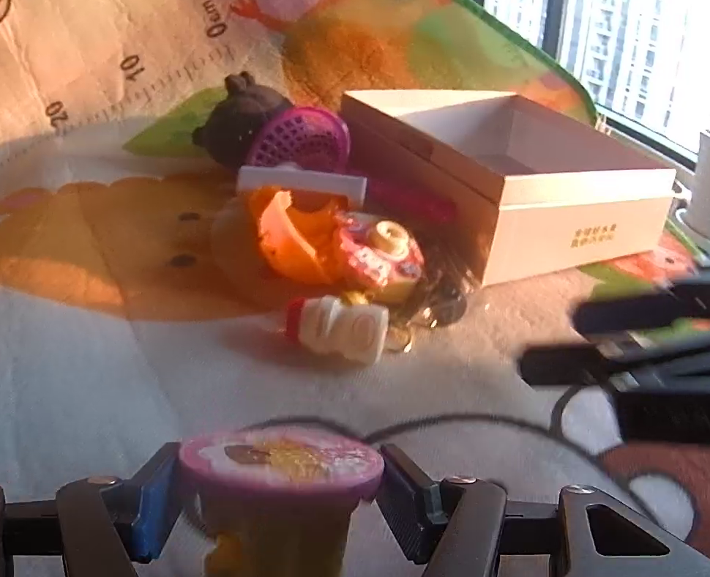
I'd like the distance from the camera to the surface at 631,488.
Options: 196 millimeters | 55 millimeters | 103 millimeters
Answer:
196 millimeters
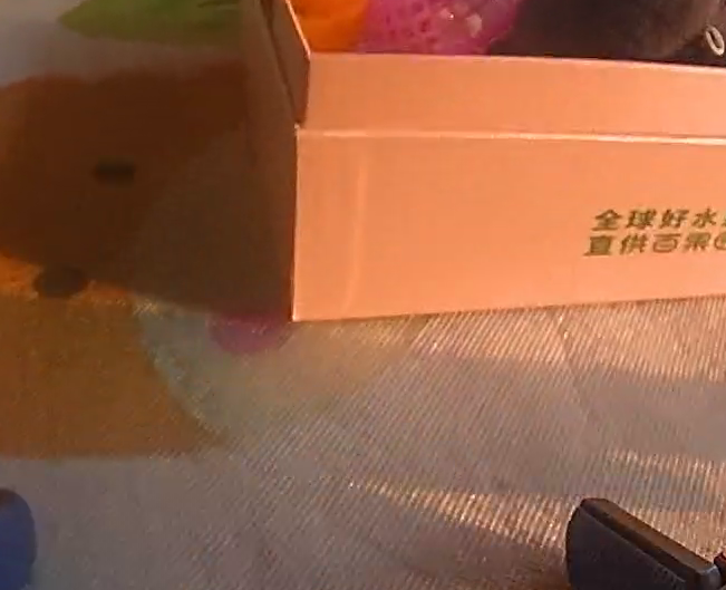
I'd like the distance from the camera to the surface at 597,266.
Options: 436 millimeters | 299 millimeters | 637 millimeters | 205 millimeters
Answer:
205 millimeters
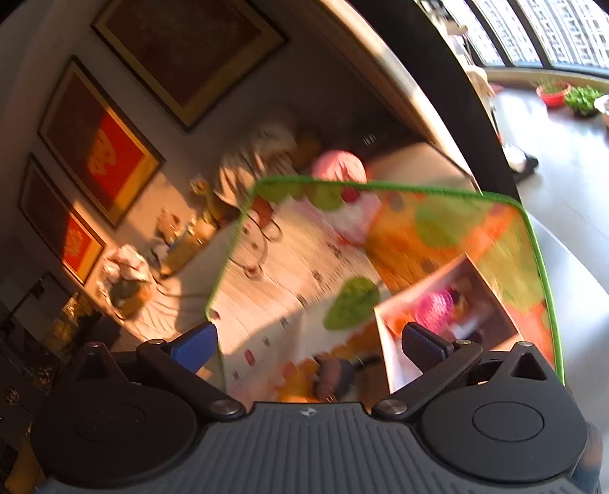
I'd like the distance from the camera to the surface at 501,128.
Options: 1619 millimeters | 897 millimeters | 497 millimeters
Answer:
1619 millimeters
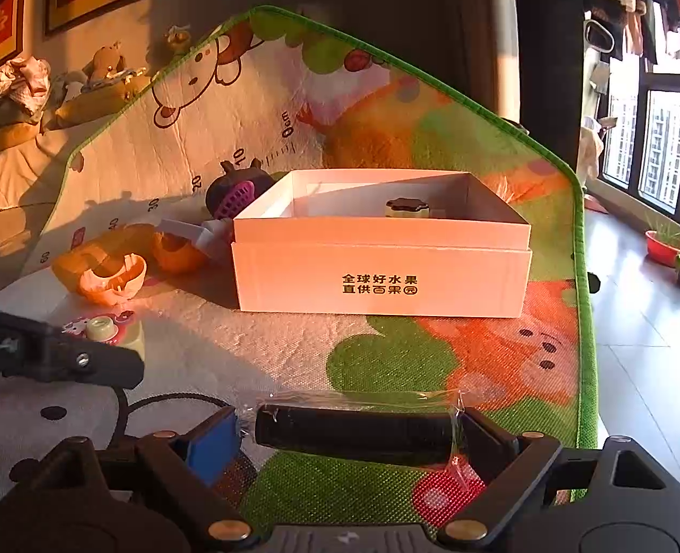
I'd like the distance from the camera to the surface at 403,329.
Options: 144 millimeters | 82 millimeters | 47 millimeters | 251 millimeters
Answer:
251 millimeters
